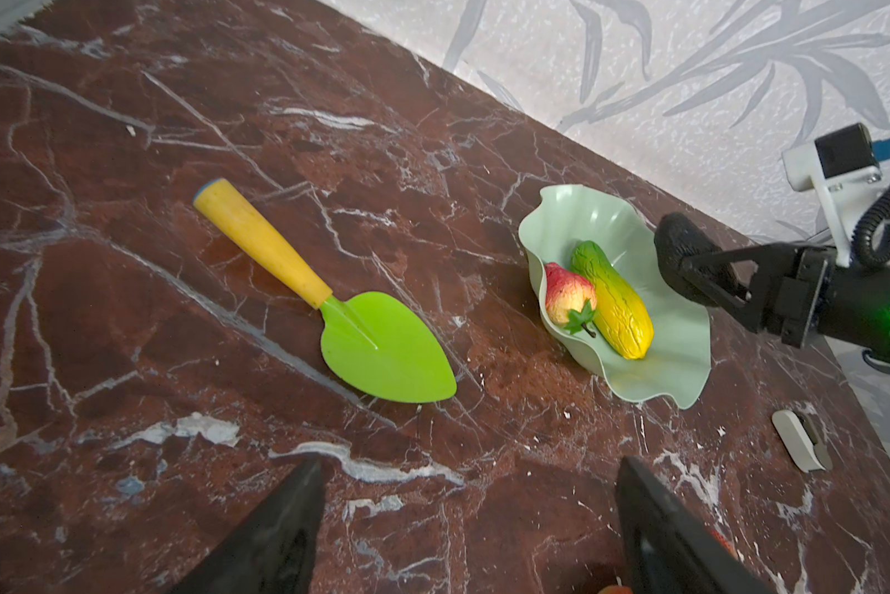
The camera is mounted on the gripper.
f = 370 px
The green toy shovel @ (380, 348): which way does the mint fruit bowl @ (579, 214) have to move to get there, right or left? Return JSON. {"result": "left"}
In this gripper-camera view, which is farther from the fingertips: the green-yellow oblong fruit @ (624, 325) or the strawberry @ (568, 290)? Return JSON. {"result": "green-yellow oblong fruit"}
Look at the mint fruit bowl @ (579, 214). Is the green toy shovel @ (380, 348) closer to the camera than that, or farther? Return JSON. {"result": "closer"}
